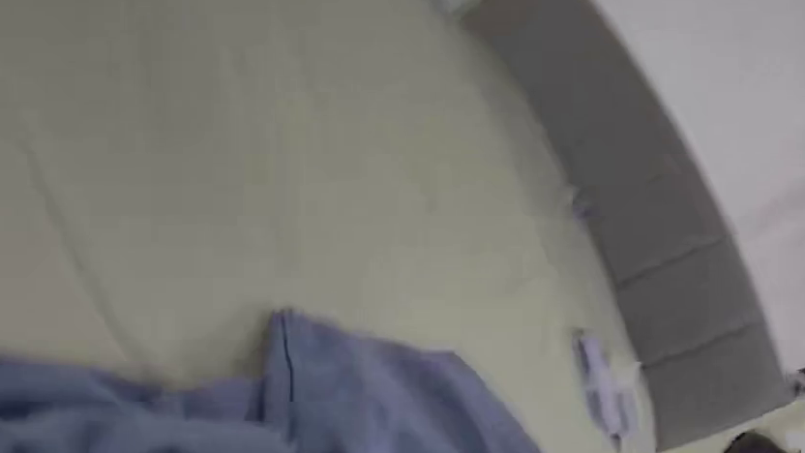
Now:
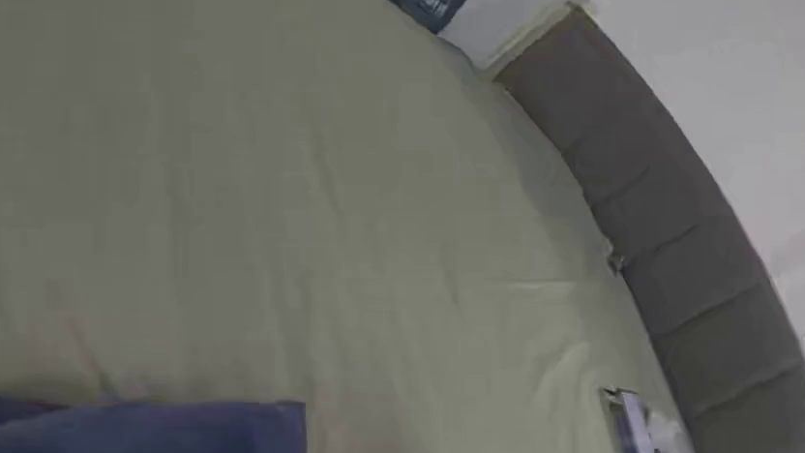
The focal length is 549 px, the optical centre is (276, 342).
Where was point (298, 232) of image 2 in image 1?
[279, 118]
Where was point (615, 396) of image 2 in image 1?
[578, 338]
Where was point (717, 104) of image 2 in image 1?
[682, 70]
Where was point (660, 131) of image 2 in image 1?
[630, 83]
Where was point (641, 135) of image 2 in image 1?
[611, 86]
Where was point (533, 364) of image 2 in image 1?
[506, 290]
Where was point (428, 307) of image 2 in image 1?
[408, 215]
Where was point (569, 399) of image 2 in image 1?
[539, 330]
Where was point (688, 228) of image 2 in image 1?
[653, 180]
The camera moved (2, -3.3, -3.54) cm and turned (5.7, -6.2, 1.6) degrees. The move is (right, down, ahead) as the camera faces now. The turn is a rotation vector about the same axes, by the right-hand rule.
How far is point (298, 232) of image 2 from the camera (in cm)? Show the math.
Same point in image 1: (279, 118)
Lens distortion: too large to triangulate
Depth by eye ≈ 37.5 cm
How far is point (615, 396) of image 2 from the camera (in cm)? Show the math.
Same point in image 1: (578, 338)
Lens distortion: too large to triangulate
Depth by eye ≈ 68.5 cm
